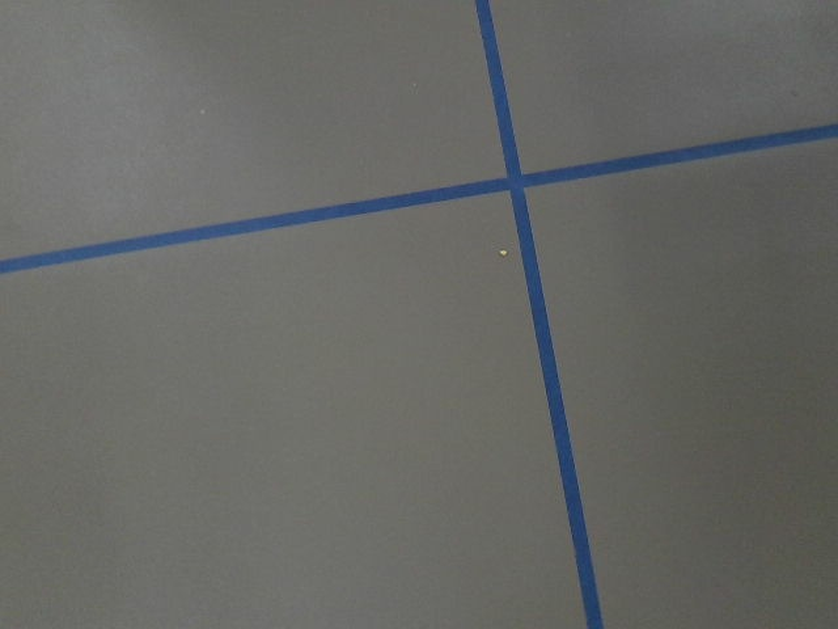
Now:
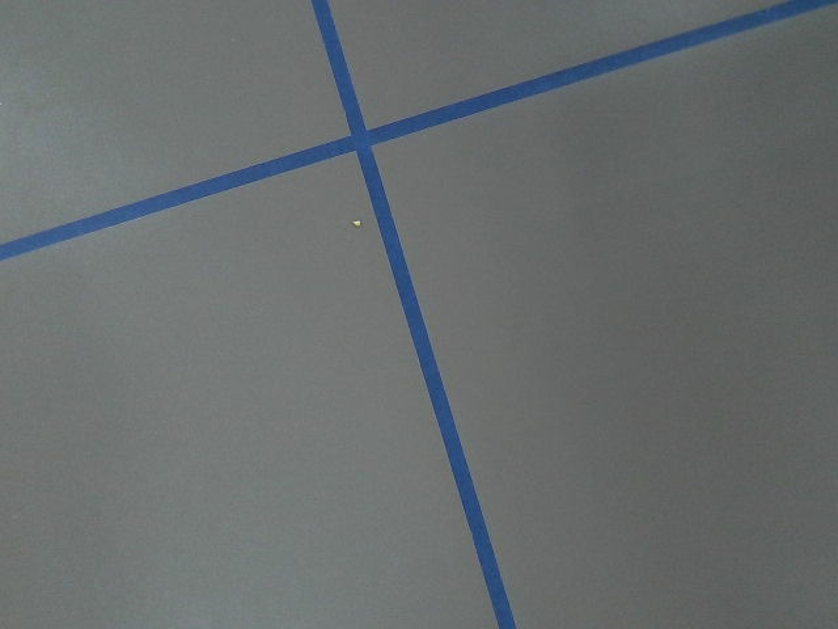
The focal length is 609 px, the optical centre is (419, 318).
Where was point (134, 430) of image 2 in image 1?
[277, 410]
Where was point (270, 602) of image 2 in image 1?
[378, 589]
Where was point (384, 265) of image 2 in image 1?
[523, 293]
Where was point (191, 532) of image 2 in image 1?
[315, 512]
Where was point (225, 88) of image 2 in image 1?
[402, 123]
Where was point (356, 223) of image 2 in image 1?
[502, 252]
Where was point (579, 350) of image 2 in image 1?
[695, 394]
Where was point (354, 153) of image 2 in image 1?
[507, 192]
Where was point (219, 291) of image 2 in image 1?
[372, 296]
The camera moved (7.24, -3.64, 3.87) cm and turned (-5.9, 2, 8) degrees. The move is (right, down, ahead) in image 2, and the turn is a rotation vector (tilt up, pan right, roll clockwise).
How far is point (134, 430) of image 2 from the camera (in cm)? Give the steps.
Same point in image 1: (277, 410)
Lens distortion: small
Without the rotation = (277, 410) rotated by (5.9, -2, -8) degrees = (266, 368)
Parallax in x = 266 - 134 = 132 px
Pixels from centre = 266 - 419 = -153 px
Depth = (focal length × move right - pixels from centre × move ahead) / parallax = (609 × 7.24 - (-153) × 3.87) / 132 = (4409.16 - (-592.11)) / 132 = 5001.27 / 132 = 37.9 cm
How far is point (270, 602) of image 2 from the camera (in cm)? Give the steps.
Same point in image 1: (378, 589)
Lens distortion: small
Without the rotation = (378, 589) rotated by (5.9, -2, -8) degrees = (391, 522)
Parallax in x = 391 - 270 = 121 px
Pixels from centre = 391 - 419 = -28 px
Depth = (focal length × move right - pixels from centre × move ahead) / parallax = (609 × 7.24 - (-28) × 3.87) / 121 = (4409.16 - (-108.36)) / 121 = 4517.52 / 121 = 37.3 cm
